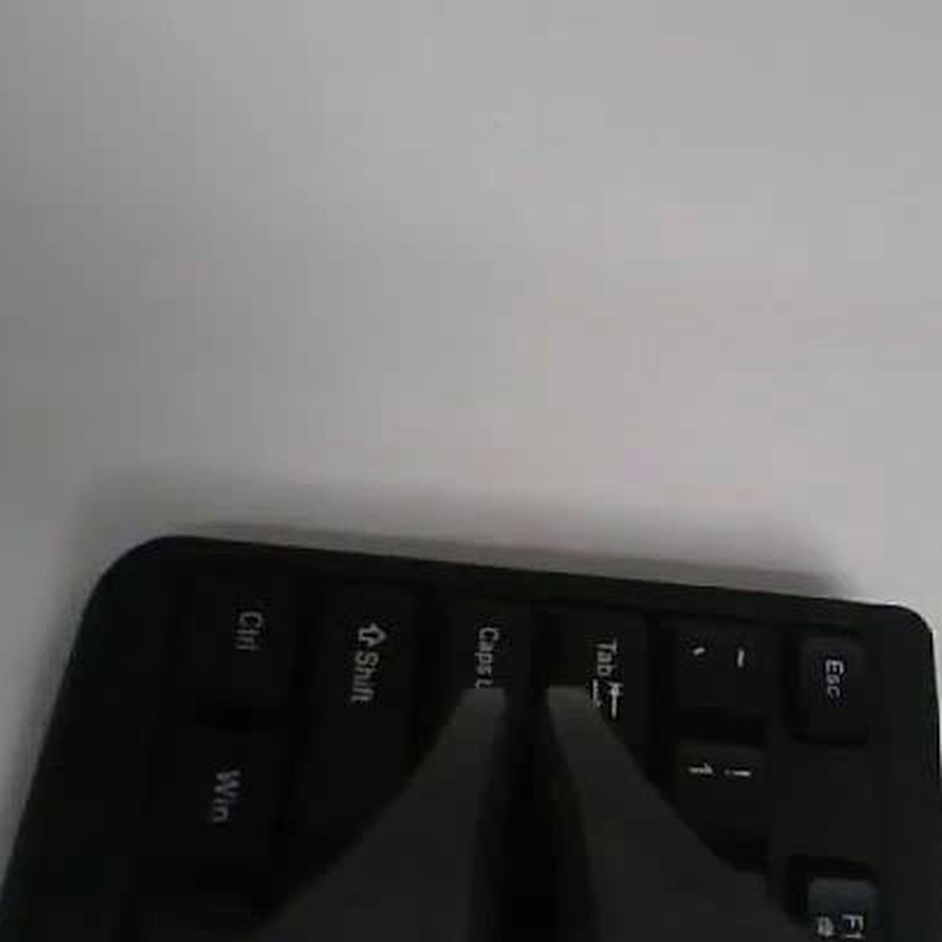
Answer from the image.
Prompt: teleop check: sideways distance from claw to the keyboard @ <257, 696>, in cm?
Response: 4.0 centimetres to the left

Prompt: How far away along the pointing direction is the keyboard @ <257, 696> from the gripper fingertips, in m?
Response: 0.053 metres

